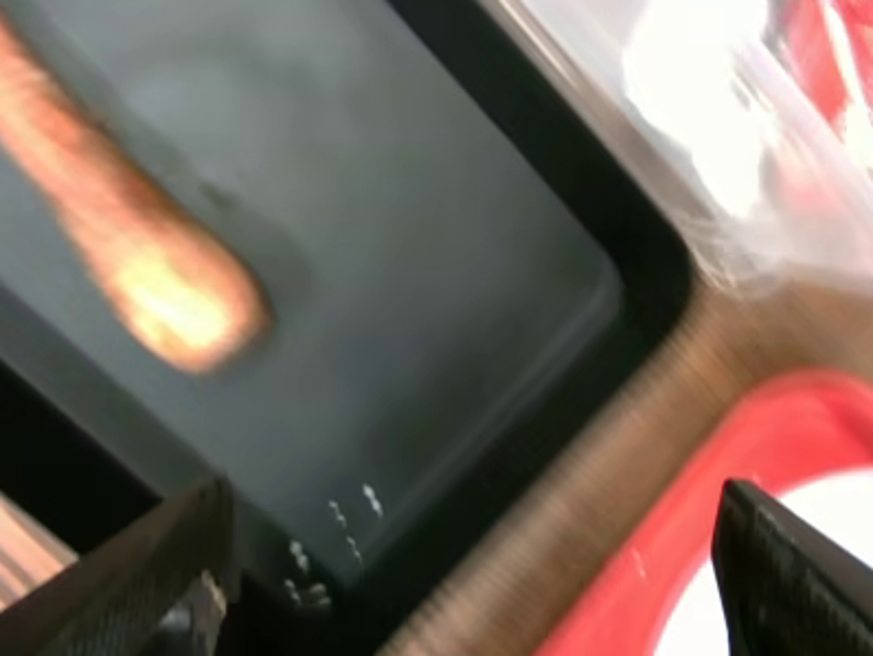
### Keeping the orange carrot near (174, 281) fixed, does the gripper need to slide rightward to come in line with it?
No

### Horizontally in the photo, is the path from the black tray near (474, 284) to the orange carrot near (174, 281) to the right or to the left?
Left

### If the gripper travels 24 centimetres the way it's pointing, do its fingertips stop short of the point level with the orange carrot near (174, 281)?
No

